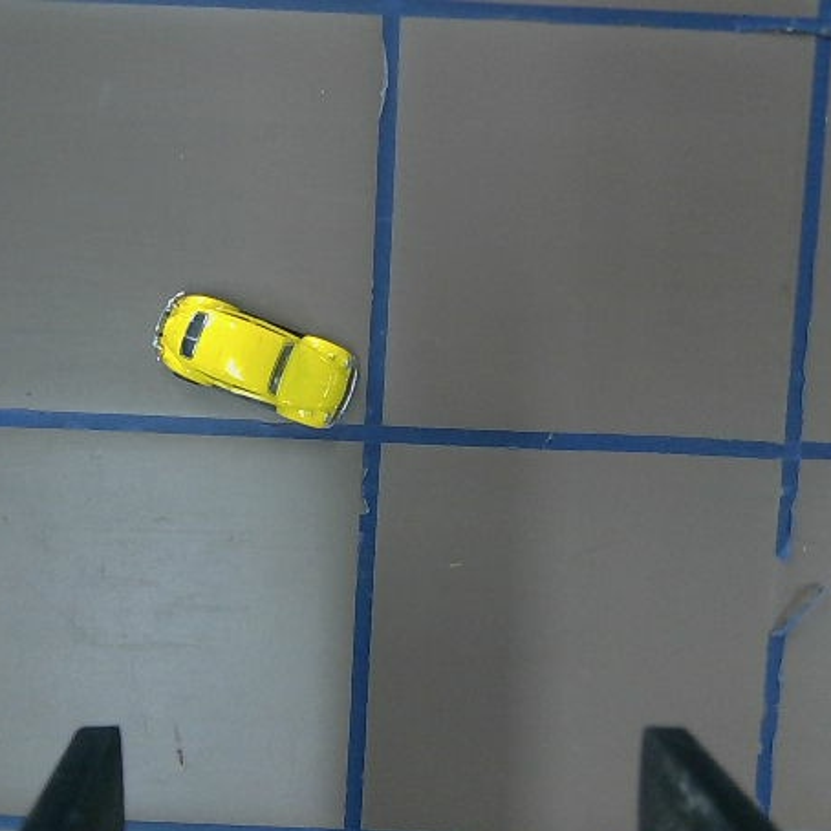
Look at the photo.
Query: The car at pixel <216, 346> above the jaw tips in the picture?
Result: yes
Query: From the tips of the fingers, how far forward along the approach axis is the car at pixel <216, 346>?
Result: 29.7 cm
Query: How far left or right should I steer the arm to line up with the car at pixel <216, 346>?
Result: left by 6.1 cm
